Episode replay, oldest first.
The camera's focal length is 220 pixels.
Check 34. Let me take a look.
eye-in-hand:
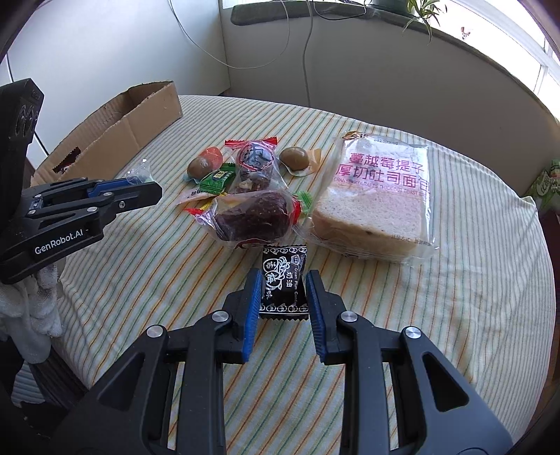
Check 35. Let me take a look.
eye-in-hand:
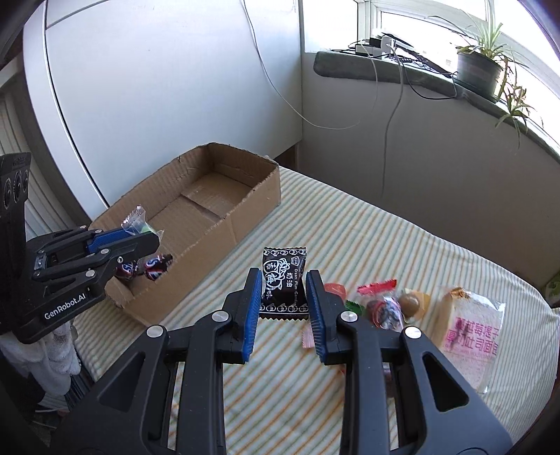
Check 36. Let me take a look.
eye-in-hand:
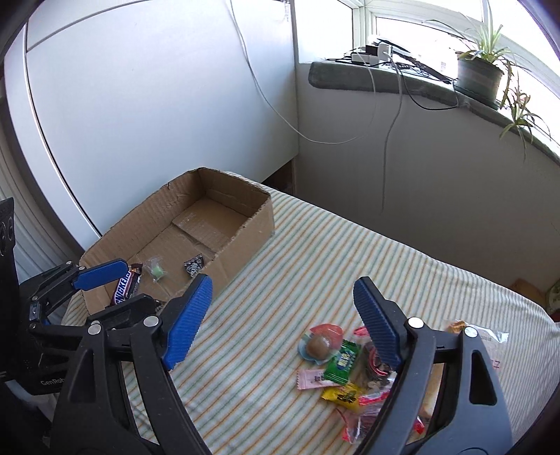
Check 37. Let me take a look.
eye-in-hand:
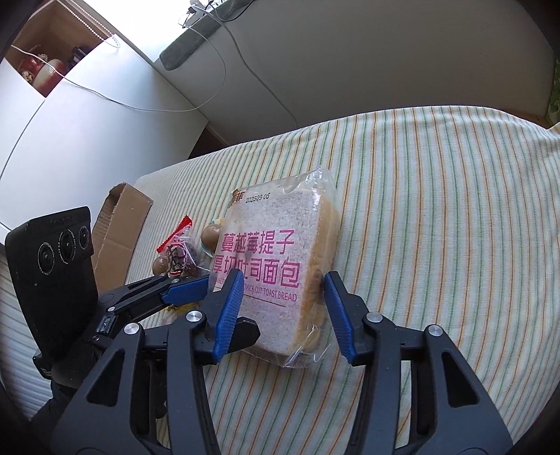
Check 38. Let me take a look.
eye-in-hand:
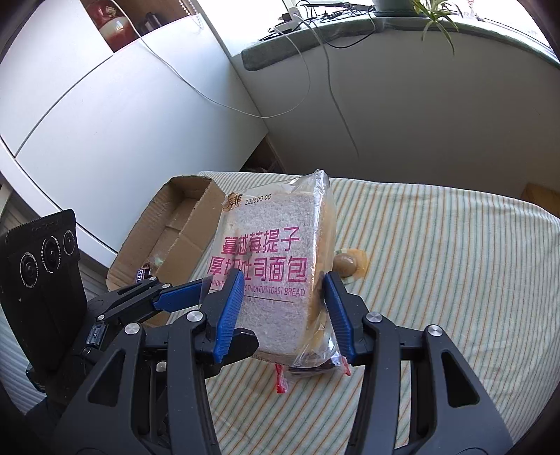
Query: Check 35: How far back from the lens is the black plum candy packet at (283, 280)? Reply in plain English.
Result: It's roughly 0.117 metres from the lens.
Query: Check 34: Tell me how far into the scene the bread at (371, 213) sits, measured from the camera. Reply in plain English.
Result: Maybe 0.135 metres.
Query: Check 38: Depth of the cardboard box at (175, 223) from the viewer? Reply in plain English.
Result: Roughly 0.396 metres.
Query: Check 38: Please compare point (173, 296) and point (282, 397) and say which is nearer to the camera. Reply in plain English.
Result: That's point (173, 296).
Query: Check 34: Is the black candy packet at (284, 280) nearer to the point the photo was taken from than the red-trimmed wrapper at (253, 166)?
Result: yes
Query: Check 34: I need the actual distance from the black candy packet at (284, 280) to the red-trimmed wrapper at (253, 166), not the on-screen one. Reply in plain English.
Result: Looks like 0.098 metres.
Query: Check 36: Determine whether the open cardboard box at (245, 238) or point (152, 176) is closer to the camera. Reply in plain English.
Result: The open cardboard box at (245, 238) is nearer the lens.
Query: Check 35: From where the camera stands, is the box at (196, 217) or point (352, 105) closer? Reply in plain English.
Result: The box at (196, 217) is the nearer one.
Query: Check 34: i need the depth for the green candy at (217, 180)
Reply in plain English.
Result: It's about 0.189 metres away.
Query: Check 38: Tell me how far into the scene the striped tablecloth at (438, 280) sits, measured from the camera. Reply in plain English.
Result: 0.169 metres.
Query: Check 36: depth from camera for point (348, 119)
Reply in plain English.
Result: It's about 0.523 metres away.
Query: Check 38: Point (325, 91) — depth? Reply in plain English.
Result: It's 0.501 metres away.
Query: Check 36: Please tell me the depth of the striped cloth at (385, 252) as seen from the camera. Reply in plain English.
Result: Somewhere near 0.259 metres.
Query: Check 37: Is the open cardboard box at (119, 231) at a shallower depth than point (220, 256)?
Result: no
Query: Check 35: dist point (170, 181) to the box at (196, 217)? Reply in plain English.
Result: ~0.083 metres
